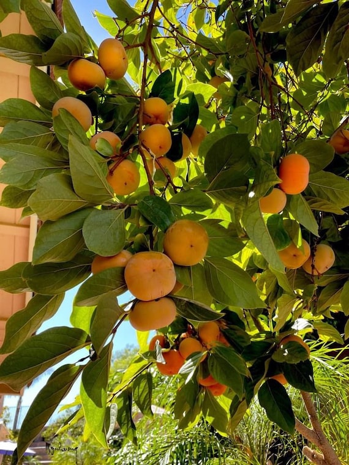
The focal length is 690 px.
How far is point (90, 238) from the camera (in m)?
0.960
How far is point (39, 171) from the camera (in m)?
1.053
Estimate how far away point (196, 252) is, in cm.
100.5
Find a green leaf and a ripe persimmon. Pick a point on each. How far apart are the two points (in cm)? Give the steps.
Green leaf: at (96, 393), depth ≈ 101.8 cm
Ripe persimmon: at (150, 275), depth ≈ 94.4 cm
Difference across the image ≈ 19.7 cm
Depth difference = 101.8 - 94.4 = 7.4 cm
Straight-line distance = √(difference across the image² + depth difference²) = √(19.7² + 7.4²) = 21.0 cm
